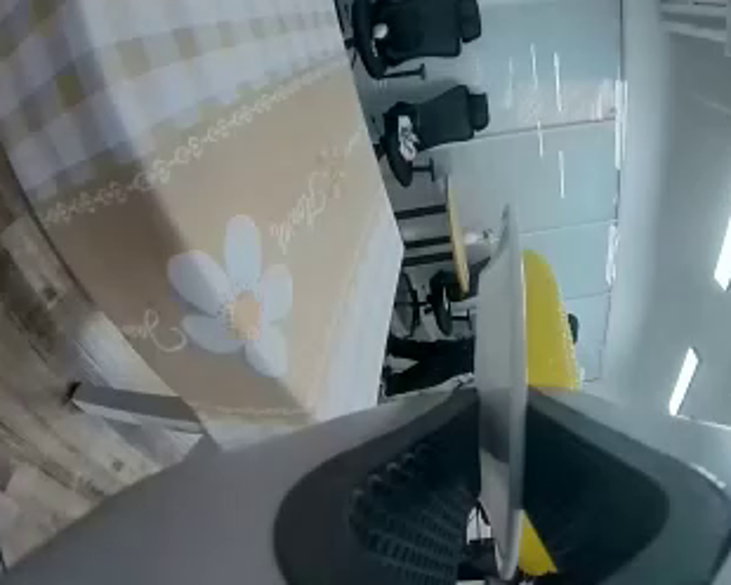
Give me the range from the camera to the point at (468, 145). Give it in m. 2.806 m.
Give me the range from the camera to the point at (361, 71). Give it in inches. Around 100.3 in.
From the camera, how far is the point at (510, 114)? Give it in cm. Maybe 255.3 cm.
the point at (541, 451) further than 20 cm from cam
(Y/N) N.
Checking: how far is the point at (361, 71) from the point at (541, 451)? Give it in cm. ~303.6 cm
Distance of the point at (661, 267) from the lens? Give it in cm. It's 324.5 cm away.
